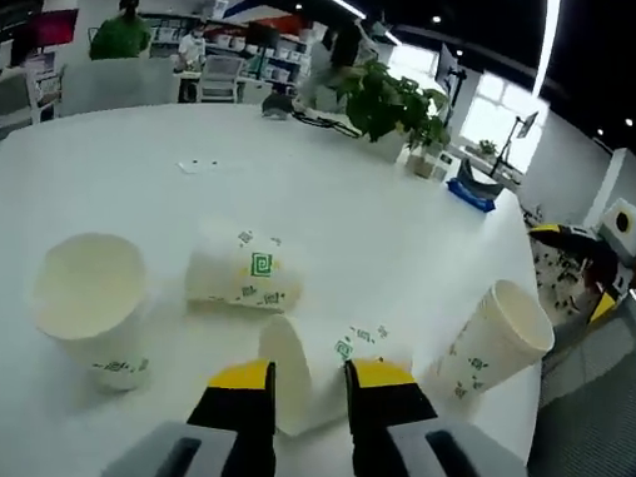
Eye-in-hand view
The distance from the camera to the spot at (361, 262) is 12.5 inches.
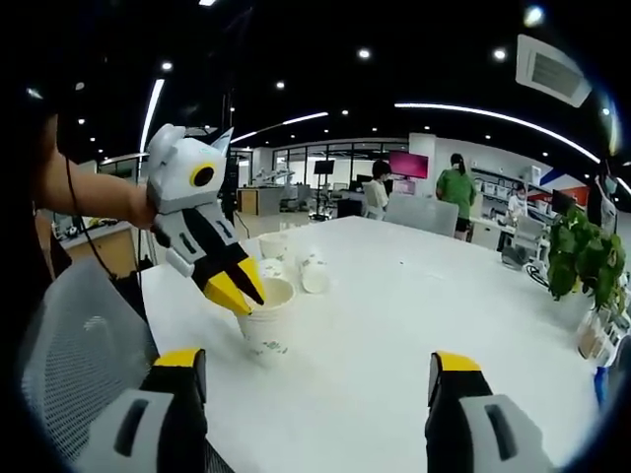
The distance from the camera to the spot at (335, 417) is 6.4 inches.
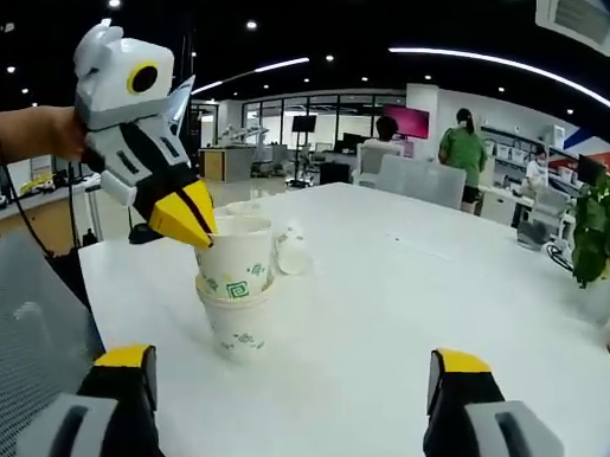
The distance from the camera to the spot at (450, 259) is 19.5 inches.
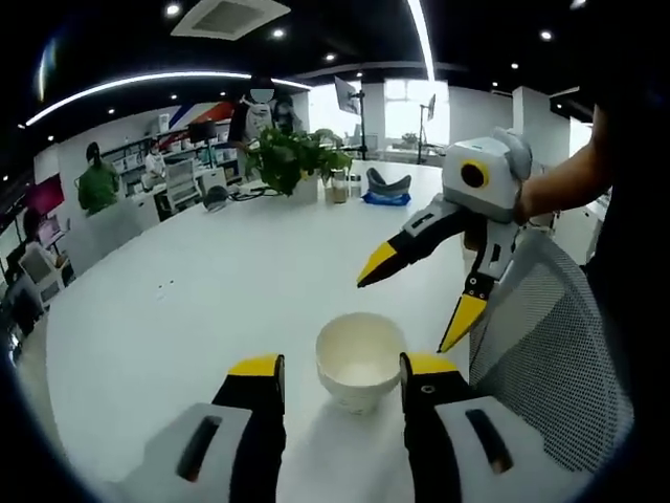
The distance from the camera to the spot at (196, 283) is 16.3 inches.
